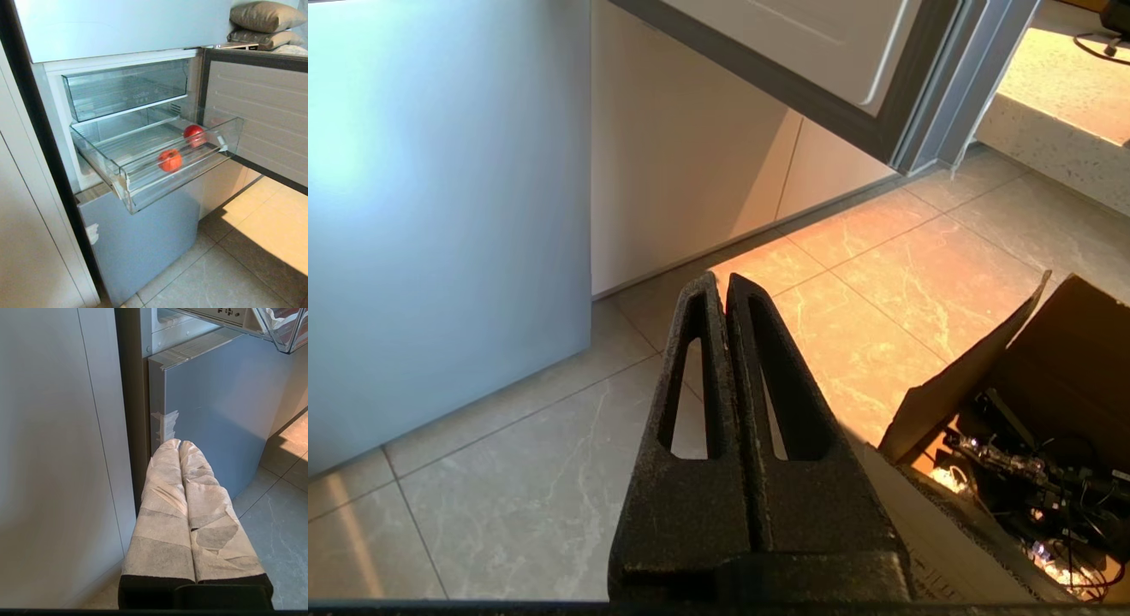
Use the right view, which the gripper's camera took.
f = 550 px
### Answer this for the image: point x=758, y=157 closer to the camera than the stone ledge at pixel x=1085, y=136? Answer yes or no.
No.

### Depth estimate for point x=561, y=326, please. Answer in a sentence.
That's 1.11 meters.

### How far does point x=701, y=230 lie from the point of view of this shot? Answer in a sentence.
Its depth is about 1.36 meters.

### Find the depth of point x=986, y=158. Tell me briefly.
2.19 meters.

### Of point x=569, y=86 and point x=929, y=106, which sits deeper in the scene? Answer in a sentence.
Point x=569, y=86 is the more distant one.

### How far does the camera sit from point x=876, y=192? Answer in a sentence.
I'd say 1.87 meters.

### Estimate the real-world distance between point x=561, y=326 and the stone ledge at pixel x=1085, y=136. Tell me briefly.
Estimated: 0.93 meters.

